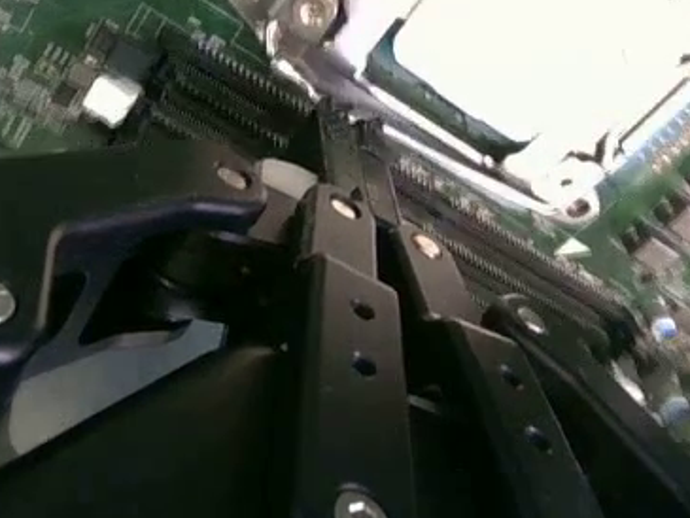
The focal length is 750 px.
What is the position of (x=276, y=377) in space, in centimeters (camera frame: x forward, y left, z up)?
(8.5, 0.8, -1.3)

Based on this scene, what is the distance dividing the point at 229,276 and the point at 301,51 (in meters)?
0.06

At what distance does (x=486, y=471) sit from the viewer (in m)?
0.08

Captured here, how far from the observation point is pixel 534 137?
0.538 ft

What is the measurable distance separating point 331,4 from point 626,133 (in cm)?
7.1

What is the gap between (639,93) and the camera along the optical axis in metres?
0.16

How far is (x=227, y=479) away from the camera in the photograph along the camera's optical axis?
0.07 m

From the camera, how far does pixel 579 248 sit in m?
0.19

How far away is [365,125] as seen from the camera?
0.16 metres

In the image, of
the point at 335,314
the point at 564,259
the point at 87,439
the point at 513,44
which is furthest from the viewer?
the point at 564,259

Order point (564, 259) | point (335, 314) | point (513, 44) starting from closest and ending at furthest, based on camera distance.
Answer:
point (335, 314)
point (513, 44)
point (564, 259)

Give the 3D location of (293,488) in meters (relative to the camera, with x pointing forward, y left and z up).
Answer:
(0.065, 0.004, -0.019)

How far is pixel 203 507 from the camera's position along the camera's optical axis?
6.7cm

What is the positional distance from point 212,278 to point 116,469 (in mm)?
46

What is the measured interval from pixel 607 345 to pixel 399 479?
146 mm

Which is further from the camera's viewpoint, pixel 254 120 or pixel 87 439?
pixel 254 120

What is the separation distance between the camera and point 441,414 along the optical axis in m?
0.10

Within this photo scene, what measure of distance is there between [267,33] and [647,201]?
3.93 inches

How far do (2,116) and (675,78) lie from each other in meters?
0.14

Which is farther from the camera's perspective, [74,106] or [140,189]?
[74,106]

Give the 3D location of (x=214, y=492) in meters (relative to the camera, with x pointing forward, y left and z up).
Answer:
(0.069, 0.012, -0.021)

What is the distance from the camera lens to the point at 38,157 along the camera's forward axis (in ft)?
0.30

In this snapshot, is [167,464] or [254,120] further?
[254,120]
